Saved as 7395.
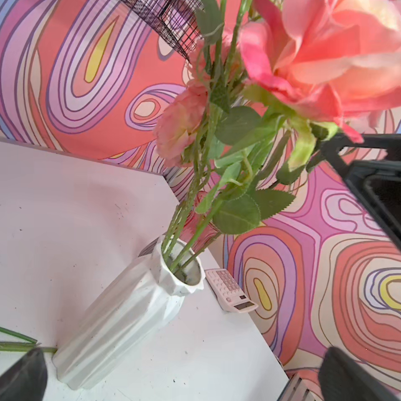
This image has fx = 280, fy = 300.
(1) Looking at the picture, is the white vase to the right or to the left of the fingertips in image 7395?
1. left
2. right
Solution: 1
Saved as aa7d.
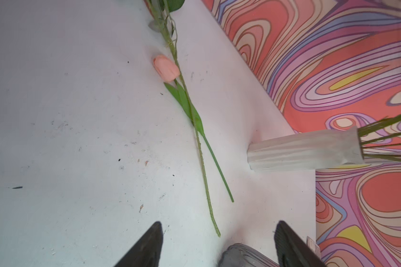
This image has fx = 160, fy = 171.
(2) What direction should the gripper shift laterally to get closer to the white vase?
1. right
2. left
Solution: 1
